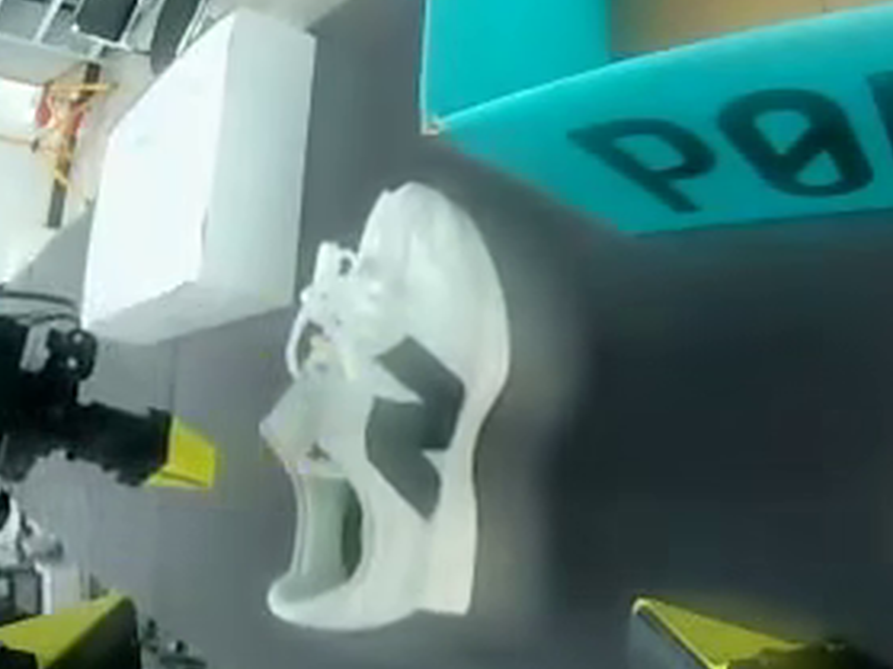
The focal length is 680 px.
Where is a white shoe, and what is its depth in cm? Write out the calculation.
Position in the image: (401, 344)
Edge pixels: (348, 628), (419, 186)
Span in pixels = sqrt((419 - 348)^2 + (628 - 186)^2) = 448 px
True span: about 28.0 cm
Distance = focal length * true span / span in pixels = 680 * 28.0 / 448 = 42.5 cm
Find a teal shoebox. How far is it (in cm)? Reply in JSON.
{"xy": [766, 142], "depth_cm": 21.6}
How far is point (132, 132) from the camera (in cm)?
78.3
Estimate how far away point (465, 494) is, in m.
0.413
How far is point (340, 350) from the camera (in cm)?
38.8
